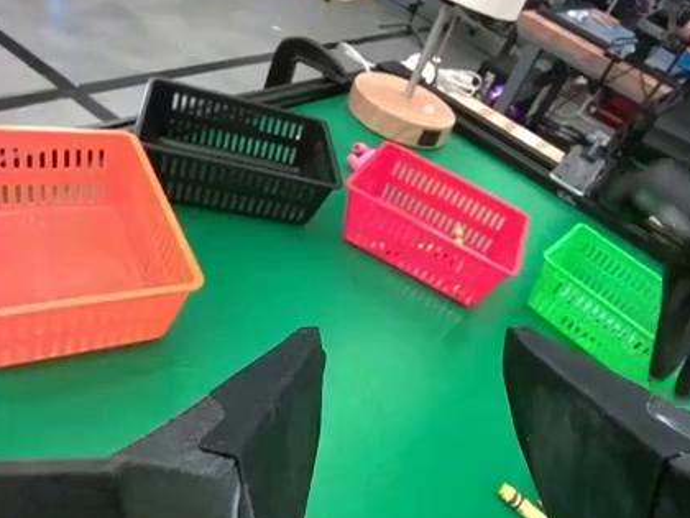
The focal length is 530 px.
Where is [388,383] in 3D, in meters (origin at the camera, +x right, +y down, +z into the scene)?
(0.029, 0.083, 0.354)

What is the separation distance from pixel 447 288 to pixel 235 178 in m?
0.190

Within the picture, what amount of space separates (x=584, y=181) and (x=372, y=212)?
0.409 metres

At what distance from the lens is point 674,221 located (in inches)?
12.26

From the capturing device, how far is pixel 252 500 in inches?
2.47

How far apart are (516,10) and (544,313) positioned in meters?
0.327

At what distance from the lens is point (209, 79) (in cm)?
220.5

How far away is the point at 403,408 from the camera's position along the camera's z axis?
34.2 centimetres

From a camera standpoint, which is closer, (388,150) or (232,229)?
(232,229)

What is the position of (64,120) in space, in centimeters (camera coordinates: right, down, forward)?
(-86.3, -42.6, 166.6)

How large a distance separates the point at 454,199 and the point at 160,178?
0.261m

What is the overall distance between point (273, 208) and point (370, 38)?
316.5 centimetres

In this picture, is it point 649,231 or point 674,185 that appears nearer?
point 674,185

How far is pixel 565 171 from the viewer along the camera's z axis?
2.296 ft

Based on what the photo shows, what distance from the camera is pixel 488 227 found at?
0.498 m

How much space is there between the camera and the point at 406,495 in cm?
29.6

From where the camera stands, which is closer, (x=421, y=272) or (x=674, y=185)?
(x=674, y=185)

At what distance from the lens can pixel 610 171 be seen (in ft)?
2.130

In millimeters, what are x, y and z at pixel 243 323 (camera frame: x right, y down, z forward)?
(-66, 42, 352)

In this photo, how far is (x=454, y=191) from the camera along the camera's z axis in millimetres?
498

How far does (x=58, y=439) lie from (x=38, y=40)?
7.010ft

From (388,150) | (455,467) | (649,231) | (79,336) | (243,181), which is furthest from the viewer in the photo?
(649,231)

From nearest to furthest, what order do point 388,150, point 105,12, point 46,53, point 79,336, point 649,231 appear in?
point 79,336
point 388,150
point 649,231
point 46,53
point 105,12
